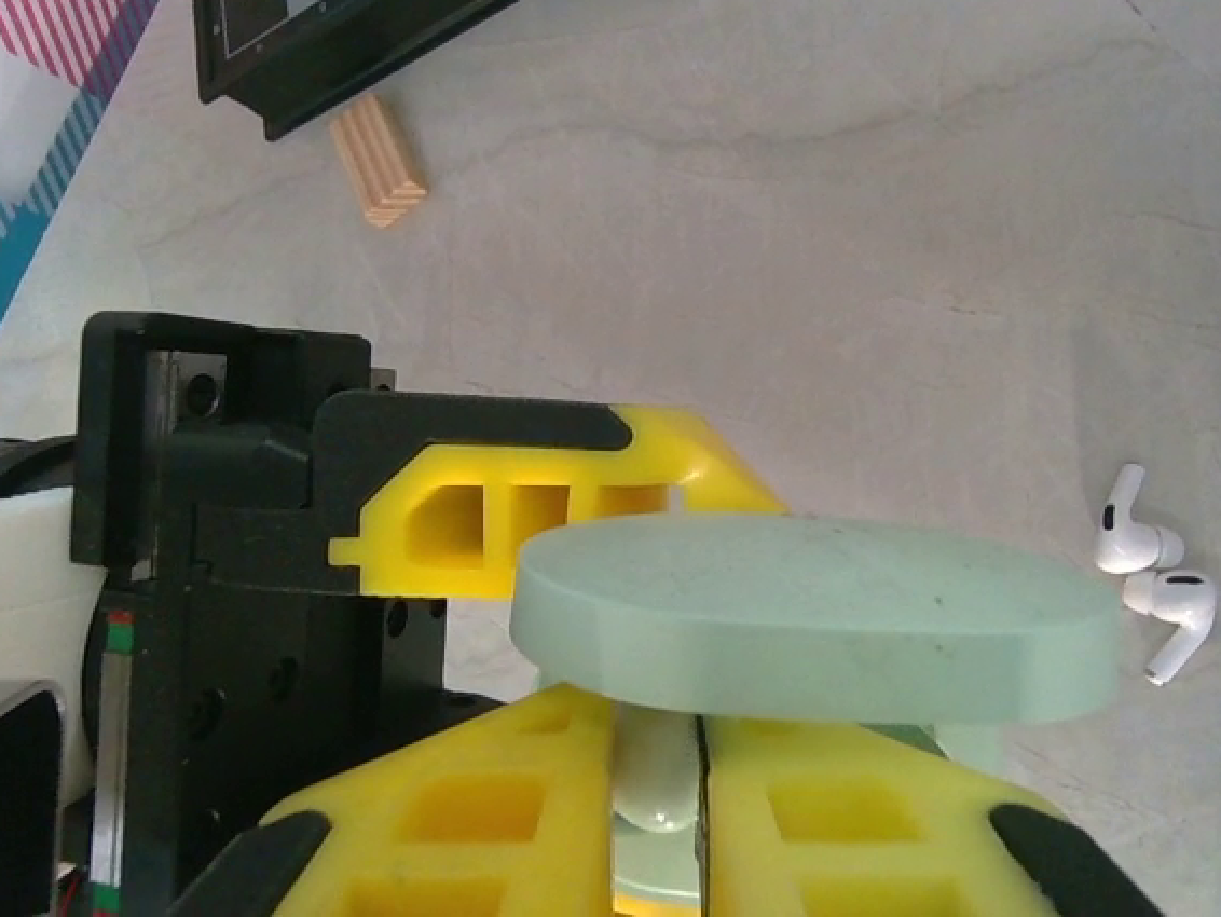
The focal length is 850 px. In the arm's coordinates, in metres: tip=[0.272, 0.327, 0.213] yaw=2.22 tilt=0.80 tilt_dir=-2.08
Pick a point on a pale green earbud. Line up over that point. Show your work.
Pale green earbud: pixel (659, 790)
Spot straight below the gripper: (657, 721)
Error right in the image ~ 0.002 m
Error up in the image ~ -0.006 m
Image right, in the arm's axes = (cos(yaw), sin(yaw)) = (cos(2.22), sin(2.22)) = (-0.605, 0.797)
Image up, in the arm's axes = (-sin(yaw), cos(yaw)) = (-0.797, -0.605)
Move = error right * image right + error up * image up = 0.002 * (-0.605, 0.797) + (-0.006) * (-0.797, -0.605) = (0.004, 0.005) m
New position = tip + move = (0.272, 0.327) + (0.004, 0.005) = (0.276, 0.332) m
Length of the move = sqrt(0.004**2 + 0.005**2) = 0.006 m
Lined up to begin with (within 0.02 m)? 0.006 < 0.02, so yes
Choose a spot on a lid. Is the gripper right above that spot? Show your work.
Lid: pixel (816, 618)
Spot straight below the gripper: (657, 721)
Error right in the image ~ 0.023 m
Error up in the image ~ 0.010 m
Image right, in the arm's axes = (cos(yaw), sin(yaw)) = (cos(2.22), sin(2.22)) = (-0.605, 0.797)
Image up, in the arm's axes = (-sin(yaw), cos(yaw)) = (-0.797, -0.605)
Move = error right * image right + error up * image up = 0.023 * (-0.605, 0.797) + 0.010 * (-0.797, -0.605) = (-0.022, 0.012) m
New position = tip + move = (0.272, 0.327) + (-0.022, 0.012) = (0.250, 0.339) m
Length of the move = sqrt((-0.022)**2 + 0.012**2) = 0.025 m
Lined up (within 0.02 m)? 0.025 >= 0.02, so no
